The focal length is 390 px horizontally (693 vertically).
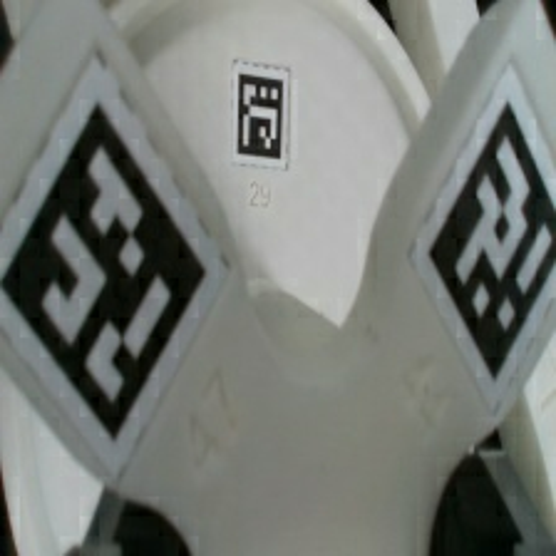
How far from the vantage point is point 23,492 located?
15.7cm

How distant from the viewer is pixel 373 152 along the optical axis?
0.18 m

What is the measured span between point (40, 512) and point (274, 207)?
0.397 feet

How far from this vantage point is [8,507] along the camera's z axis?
6.12 inches

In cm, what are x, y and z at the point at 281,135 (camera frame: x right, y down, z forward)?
(0.0, -3.5, 17.8)

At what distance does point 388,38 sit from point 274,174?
6.0cm

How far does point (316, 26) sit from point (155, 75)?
72 millimetres

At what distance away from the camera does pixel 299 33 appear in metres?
0.18

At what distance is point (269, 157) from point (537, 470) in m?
0.14

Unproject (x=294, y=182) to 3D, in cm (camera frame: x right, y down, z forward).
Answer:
(0.6, -2.3, 17.9)

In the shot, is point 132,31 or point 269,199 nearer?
point 132,31

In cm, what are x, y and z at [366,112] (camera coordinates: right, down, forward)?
(3.9, -4.2, 18.1)

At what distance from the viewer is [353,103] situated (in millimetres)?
181

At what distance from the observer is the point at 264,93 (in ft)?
0.58

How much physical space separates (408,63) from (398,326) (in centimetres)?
12.8

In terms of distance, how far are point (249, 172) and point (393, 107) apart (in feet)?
0.23

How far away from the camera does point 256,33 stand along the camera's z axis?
0.574 ft

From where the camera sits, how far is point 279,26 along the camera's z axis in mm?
176

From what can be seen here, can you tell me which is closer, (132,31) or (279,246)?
(132,31)

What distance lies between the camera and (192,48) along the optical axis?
17.1cm

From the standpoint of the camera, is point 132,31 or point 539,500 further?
point 539,500
